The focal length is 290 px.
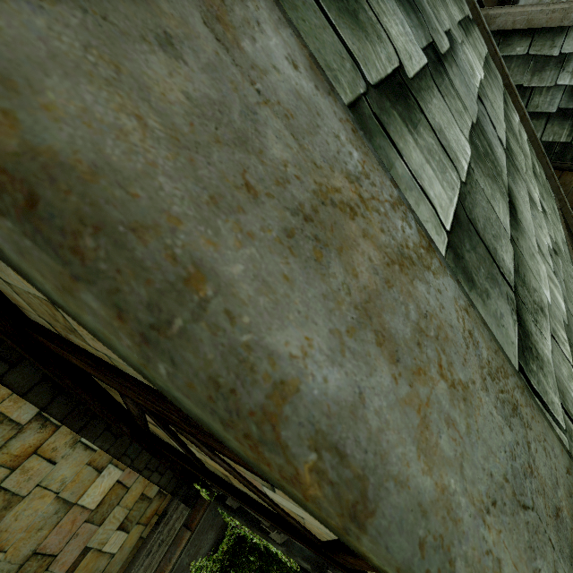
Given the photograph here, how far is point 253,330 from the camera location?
16.0 inches

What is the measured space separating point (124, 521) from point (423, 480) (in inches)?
221

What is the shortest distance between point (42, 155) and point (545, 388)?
8.49 ft

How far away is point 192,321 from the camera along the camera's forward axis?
1.16 feet

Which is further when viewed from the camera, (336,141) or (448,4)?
(448,4)

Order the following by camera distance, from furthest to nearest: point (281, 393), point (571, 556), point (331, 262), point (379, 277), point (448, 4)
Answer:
point (448, 4) → point (571, 556) → point (379, 277) → point (331, 262) → point (281, 393)

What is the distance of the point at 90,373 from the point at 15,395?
1312 mm

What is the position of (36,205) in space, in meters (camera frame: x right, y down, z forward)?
(-0.25, -0.08, 0.29)

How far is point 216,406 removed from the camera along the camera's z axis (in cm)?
36

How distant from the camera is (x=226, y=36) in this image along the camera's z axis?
546mm

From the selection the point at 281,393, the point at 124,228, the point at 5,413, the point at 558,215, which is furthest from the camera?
the point at 558,215

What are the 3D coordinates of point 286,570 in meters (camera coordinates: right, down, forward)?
(0.01, 7.41, 7.47)

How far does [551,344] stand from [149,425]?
423 cm

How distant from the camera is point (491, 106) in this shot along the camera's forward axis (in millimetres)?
4012

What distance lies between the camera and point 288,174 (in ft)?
1.81

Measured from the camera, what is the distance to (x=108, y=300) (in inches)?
12.2

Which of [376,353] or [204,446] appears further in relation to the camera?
[204,446]

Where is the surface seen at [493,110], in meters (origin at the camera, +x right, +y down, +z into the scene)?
(2.95, -2.50, 4.08)

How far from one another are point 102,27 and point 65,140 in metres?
0.20

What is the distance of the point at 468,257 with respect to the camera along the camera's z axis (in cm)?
157

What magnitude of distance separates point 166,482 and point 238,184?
6.01m

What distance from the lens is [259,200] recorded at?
0.48 meters

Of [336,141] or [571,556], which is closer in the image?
[336,141]
